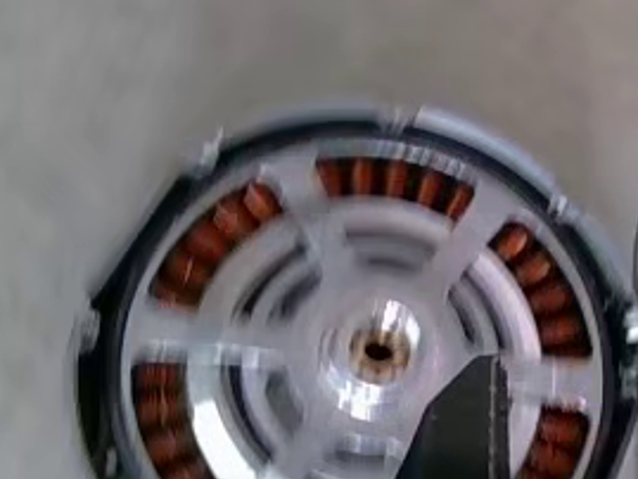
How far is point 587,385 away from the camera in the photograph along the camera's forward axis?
0.131 m

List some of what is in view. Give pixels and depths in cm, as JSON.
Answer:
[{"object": "spoked rotor", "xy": [366, 349], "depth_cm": 13.3}, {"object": "motor housing", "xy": [188, 259], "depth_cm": 13.4}]

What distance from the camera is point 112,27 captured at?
0.198 m

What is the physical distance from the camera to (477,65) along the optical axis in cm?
20.7

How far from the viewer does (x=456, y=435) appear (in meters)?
0.083

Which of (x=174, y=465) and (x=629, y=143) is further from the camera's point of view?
(x=629, y=143)

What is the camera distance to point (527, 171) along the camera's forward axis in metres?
0.141

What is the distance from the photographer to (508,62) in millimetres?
209

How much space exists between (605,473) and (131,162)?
107mm

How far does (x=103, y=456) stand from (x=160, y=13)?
0.107m

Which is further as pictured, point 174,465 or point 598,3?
point 598,3

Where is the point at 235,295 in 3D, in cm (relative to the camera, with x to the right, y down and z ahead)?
(-1.1, 0.8, 13.4)

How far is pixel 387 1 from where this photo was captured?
0.695ft

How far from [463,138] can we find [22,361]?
8.9 cm

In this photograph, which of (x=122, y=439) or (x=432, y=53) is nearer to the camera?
(x=122, y=439)

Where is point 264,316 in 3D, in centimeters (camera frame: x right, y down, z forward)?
(-0.7, 1.1, 13.3)

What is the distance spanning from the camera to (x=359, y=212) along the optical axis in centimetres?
13.9
